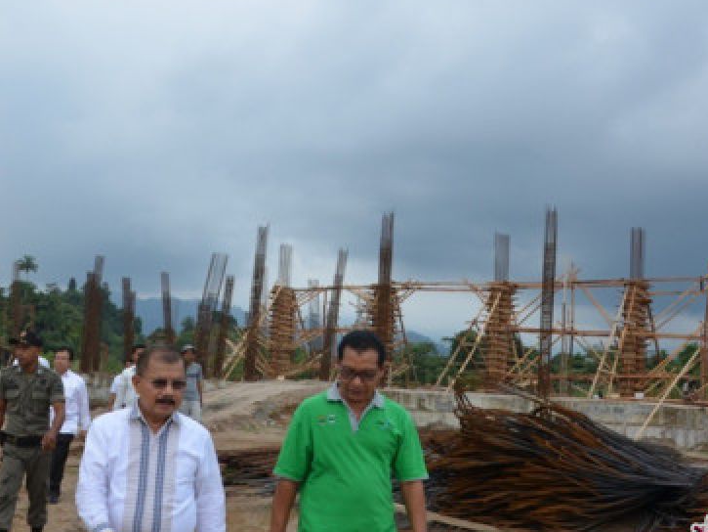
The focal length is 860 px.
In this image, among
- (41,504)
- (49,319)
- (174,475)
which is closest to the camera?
(174,475)

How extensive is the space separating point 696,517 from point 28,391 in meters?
5.16

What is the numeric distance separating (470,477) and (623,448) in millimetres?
1391

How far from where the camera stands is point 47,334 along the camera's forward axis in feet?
112

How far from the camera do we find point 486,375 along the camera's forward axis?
1928 cm

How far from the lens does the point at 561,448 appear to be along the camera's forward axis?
751 cm

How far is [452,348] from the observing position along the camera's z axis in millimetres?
22141

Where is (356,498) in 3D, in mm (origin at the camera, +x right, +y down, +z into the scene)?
(10, 828, 3017)

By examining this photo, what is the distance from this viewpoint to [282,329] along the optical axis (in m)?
23.8

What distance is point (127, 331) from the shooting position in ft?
69.9

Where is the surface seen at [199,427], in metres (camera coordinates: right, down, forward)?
(-0.53, 0.56, 2.92)

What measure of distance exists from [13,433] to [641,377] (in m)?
13.6

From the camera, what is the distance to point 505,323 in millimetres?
19696

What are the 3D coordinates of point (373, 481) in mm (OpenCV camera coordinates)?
(70, 777, 3057)

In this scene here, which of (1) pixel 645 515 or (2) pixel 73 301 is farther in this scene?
(2) pixel 73 301

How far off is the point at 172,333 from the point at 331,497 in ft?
61.0

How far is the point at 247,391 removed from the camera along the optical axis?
63.1 ft

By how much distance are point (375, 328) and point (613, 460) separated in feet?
39.6

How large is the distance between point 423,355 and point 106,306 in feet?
84.0

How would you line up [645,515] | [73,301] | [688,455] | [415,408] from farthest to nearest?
[73,301]
[415,408]
[688,455]
[645,515]

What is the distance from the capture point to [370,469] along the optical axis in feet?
10.1

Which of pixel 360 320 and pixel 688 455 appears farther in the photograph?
pixel 360 320
